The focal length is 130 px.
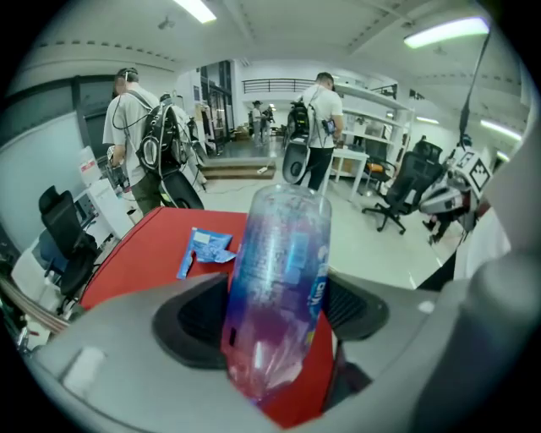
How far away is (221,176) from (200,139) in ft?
3.593

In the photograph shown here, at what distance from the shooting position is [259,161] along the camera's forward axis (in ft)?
9.119

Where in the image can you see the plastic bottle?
[286,253]

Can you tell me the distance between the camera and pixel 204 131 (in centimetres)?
302.4

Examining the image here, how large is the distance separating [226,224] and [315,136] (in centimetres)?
135.4

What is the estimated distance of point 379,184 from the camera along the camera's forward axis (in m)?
1.348

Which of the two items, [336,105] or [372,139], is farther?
[372,139]

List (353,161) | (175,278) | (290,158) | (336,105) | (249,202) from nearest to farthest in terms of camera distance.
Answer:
(175,278)
(336,105)
(290,158)
(249,202)
(353,161)

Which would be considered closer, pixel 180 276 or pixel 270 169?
pixel 180 276

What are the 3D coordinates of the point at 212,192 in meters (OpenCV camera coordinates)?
(-1.060, -0.328, 2.095)

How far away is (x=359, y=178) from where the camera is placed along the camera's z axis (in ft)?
5.406

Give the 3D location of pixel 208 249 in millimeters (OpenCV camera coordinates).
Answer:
(-140, 82, 252)

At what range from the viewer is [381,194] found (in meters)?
1.281

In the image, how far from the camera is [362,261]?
3.462 feet

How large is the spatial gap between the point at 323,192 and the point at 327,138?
79.2 cm

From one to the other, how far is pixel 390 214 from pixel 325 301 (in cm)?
203.5

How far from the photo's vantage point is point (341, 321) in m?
0.058

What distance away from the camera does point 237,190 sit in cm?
213.1
